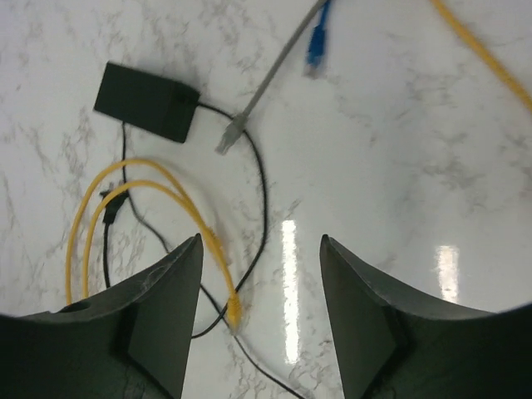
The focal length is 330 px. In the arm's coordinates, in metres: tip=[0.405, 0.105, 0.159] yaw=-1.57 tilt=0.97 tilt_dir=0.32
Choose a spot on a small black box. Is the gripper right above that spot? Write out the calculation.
Small black box: pixel (158, 104)
Going straight down, the gripper lands at: (332, 229)
Gap right in the picture ~ -0.159 m
Gap up in the picture ~ 0.121 m
Picture right, in the arm's axes = (cos(yaw), sin(yaw)) = (cos(-1.57), sin(-1.57)) = (0.001, -1.000)
Picture up, in the arm's axes = (-sin(yaw), cos(yaw)) = (1.000, 0.001)
Move = gap right * picture right + gap up * picture up = -0.159 * (0.001, -1.000) + 0.121 * (1.000, 0.001) = (0.121, 0.159) m
Target = tip + move = (0.405, 0.105) + (0.121, 0.159) = (0.526, 0.264) m
Length of the move = sqrt(0.121**2 + 0.159**2) = 0.200 m
Lined up (within 0.02 m)? 0.200 >= 0.02, so no
